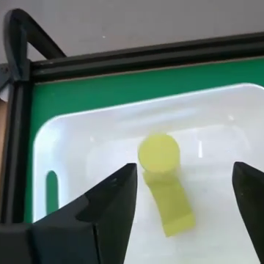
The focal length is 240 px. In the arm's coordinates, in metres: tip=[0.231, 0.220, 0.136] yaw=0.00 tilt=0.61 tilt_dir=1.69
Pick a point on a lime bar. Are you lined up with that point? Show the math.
Lime bar: at (173, 204)
Where the gripper would land if lowered straight down: (184, 186)
Offset right in the image ≈ -0.011 m
Offset up in the image ≈ -0.016 m
Image right, in the arm's axes = (cos(yaw), sin(yaw)) = (cos(0.00), sin(0.00)) = (1.000, 0.000)
Image up, in the arm's axes = (-sin(yaw), cos(yaw)) = (0.000, 1.000)
Move = offset right × image right + offset up × image up = -0.011 × (1.000, 0.000) + (-0.016) × (0.000, 1.000) = (-0.011, -0.016) m
New position = tip + move = (0.231, 0.220) + (-0.011, -0.016) = (0.220, 0.204) m
Length of the move = √((-0.011)² + (-0.016)²) = 0.019 m
Lined up (within 0.02 m)? 0.019 < 0.02, so yes
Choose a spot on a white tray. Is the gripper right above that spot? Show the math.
White tray: at (73, 157)
Where the gripper would land if lowered straight down: (184, 186)
Offset right in the image ≈ -0.111 m
Offset up in the image ≈ 0.030 m
Image right, in the arm's axes = (cos(yaw), sin(yaw)) = (cos(0.00), sin(0.00)) = (1.000, 0.000)
Image up, in the arm's axes = (-sin(yaw), cos(yaw)) = (0.000, 1.000)
Move = offset right × image right + offset up × image up = -0.111 × (1.000, 0.000) + 0.030 × (0.000, 1.000) = (-0.111, 0.030) m
New position = tip + move = (0.231, 0.220) + (-0.111, 0.030) = (0.120, 0.250) m
Length of the move = √((-0.111)² + 0.030²) = 0.115 m
Lined up (within 0.02 m)? 0.115 ≥ 0.02, so no
